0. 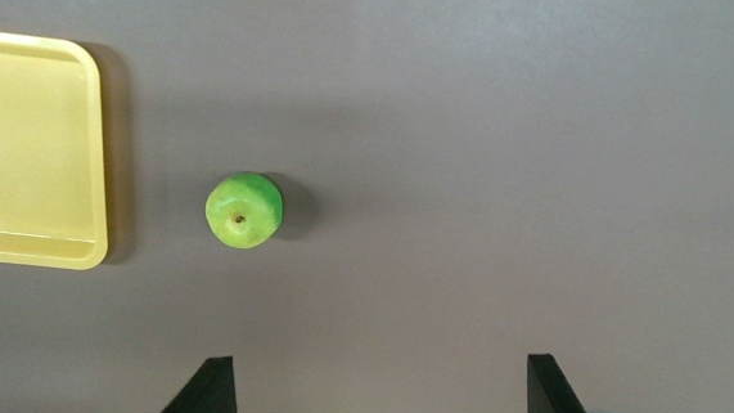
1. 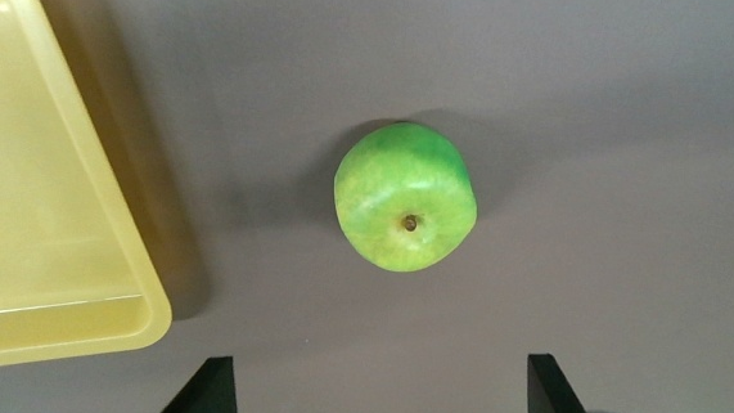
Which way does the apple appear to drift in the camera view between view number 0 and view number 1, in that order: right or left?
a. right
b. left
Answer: a
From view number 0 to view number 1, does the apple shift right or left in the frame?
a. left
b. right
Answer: b
